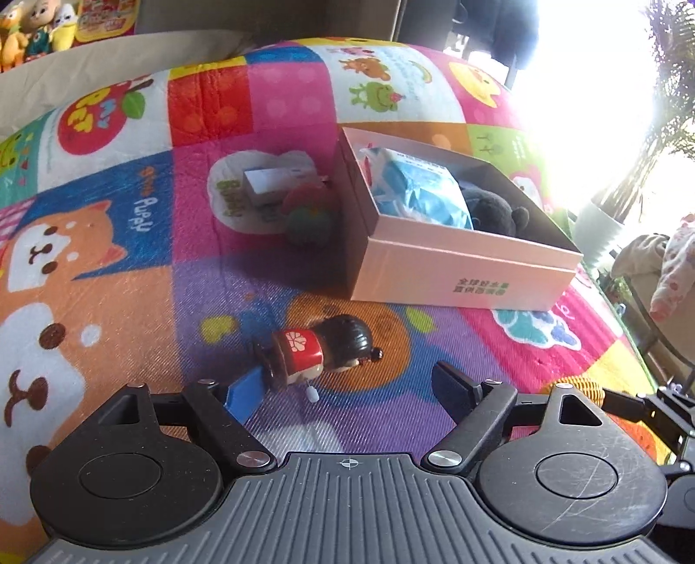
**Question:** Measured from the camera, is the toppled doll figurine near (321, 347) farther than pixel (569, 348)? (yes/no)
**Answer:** No.

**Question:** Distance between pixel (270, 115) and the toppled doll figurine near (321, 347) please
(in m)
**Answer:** A string stretched from pixel (270, 115) to the toppled doll figurine near (321, 347) would measure 0.306 m.

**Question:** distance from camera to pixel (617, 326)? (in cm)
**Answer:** Measured from the camera, pixel (617, 326) is 29.5 cm away.

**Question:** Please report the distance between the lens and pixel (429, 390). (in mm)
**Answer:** In camera coordinates, pixel (429, 390) has a depth of 185 mm.

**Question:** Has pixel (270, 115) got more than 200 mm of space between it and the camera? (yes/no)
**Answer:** Yes.

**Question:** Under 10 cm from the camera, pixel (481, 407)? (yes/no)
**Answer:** Yes.

